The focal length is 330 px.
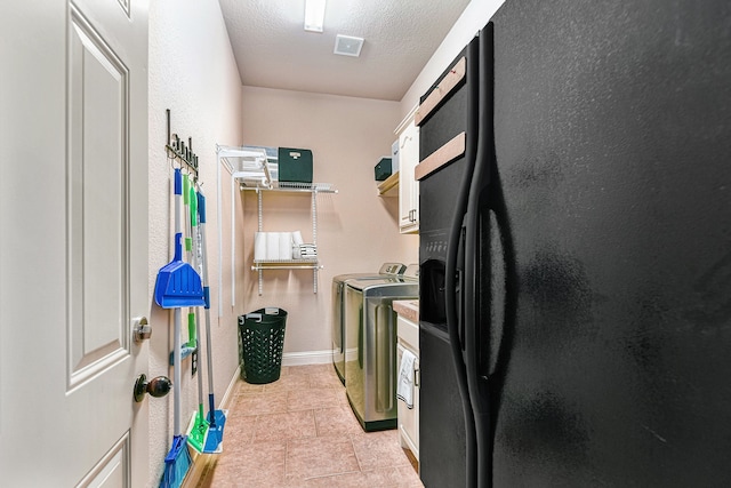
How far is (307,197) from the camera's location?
363 centimetres

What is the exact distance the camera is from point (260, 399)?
2.71 m

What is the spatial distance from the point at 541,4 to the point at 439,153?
17.3 inches

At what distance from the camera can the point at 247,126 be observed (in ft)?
11.5

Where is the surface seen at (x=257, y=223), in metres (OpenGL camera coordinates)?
(-1.15, 0.22, -3.53)

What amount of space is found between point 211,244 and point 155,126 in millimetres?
1058

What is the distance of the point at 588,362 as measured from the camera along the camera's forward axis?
0.51 meters

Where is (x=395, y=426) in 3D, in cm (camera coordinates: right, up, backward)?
(21, -126, -227)

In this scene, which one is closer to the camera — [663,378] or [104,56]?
[663,378]

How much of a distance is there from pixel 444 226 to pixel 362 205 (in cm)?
281

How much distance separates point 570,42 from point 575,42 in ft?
0.03

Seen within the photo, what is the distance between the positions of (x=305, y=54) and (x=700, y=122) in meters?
3.11

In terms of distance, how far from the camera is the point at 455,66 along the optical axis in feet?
3.01

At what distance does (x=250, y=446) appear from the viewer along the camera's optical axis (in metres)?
2.04

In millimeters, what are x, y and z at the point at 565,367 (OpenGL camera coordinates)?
(336, -207, -554)

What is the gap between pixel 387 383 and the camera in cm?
225

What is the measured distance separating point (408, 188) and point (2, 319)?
2196mm

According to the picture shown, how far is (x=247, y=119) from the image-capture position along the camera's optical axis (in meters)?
3.50

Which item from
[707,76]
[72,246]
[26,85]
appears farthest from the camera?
[72,246]

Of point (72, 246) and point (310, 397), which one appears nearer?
point (72, 246)

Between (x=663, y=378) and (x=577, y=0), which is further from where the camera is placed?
(x=577, y=0)

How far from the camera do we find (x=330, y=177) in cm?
370

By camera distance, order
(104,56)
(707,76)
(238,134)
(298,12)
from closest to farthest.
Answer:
1. (707,76)
2. (104,56)
3. (298,12)
4. (238,134)
